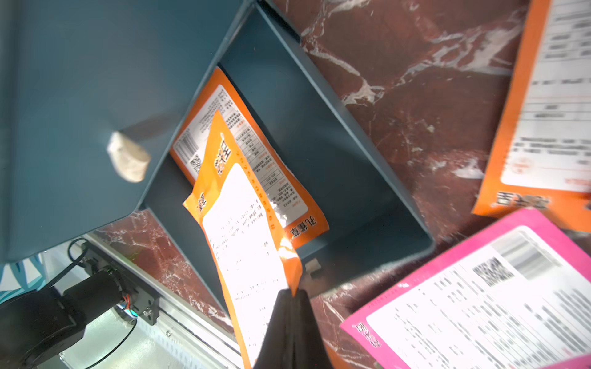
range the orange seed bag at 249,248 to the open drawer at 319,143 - 4 inches
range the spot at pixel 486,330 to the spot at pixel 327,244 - 5 inches
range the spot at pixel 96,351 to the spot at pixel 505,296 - 32 inches
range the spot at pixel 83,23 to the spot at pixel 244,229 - 4 inches
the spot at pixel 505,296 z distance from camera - 6 inches
